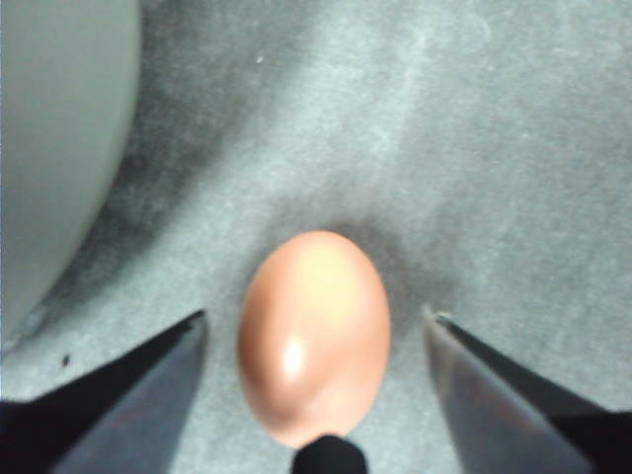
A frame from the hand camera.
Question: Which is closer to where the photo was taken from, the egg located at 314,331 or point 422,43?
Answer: The closer one is the egg located at 314,331.

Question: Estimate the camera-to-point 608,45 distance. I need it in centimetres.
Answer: I'd say 15.6 centimetres.

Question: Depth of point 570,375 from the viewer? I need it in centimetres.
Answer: Close to 14.2 centimetres.

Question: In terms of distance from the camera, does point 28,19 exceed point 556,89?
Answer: no

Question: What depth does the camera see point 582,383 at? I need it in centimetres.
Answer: That's 14.1 centimetres.

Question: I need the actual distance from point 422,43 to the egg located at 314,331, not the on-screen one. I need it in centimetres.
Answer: About 10.9 centimetres apart.

